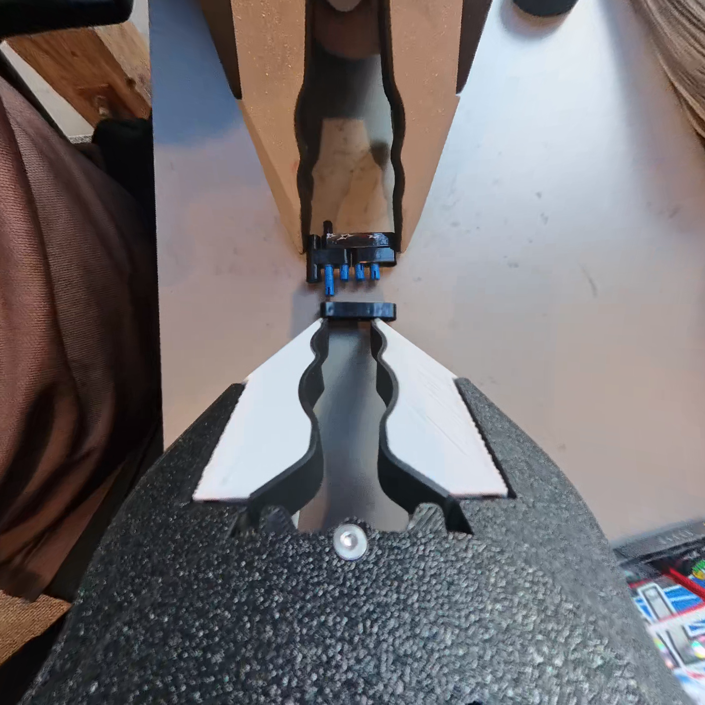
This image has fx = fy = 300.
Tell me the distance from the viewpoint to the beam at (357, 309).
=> The depth is 0.149 m.
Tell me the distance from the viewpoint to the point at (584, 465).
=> The depth is 0.148 m.
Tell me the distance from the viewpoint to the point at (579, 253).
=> The depth is 0.159 m.
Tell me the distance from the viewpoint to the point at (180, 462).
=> The depth is 0.069 m.
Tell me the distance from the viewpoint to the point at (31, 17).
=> The depth is 0.210 m.
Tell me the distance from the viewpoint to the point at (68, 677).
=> The depth is 0.041 m.
